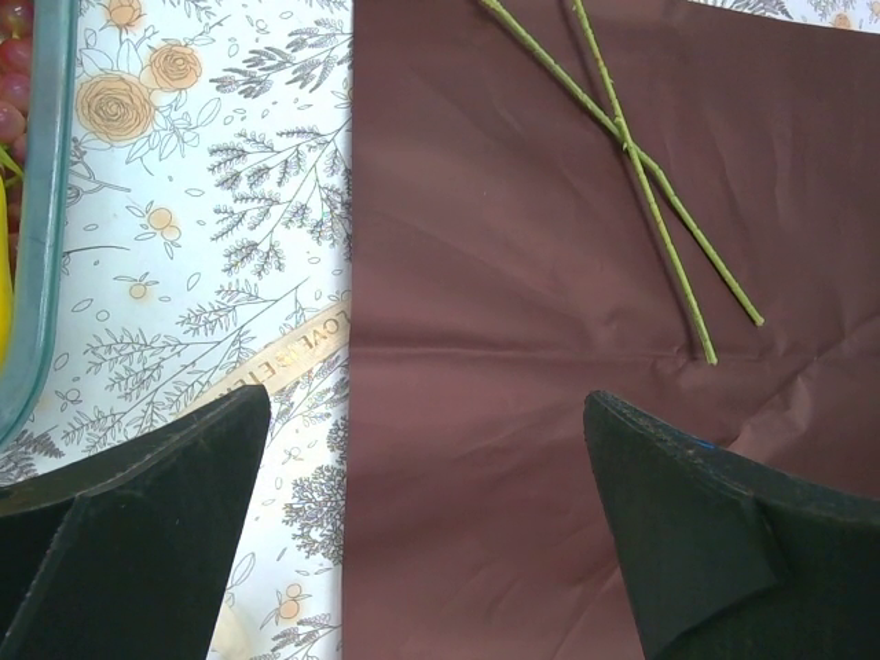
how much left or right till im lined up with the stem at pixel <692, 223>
Right by 19.1 centimeters

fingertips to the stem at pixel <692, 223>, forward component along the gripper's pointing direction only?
23.1 centimeters

